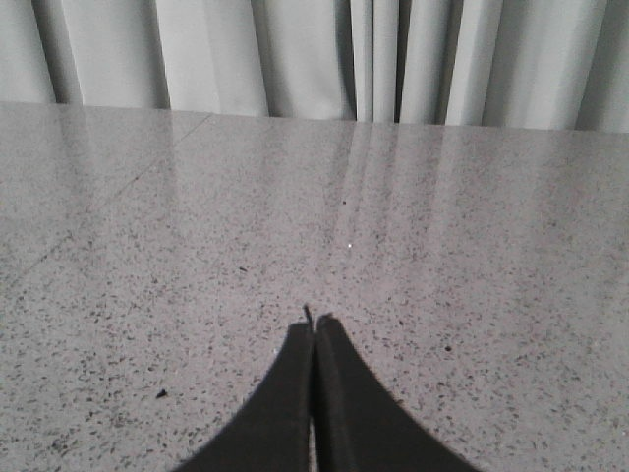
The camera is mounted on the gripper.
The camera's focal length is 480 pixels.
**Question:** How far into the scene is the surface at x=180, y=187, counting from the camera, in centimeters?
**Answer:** ~40.7cm

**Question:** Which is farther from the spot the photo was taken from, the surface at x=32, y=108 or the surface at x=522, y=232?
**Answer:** The surface at x=32, y=108

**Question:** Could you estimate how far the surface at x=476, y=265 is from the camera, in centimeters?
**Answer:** ~30.5cm

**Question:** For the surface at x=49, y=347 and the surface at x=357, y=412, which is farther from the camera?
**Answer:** The surface at x=49, y=347

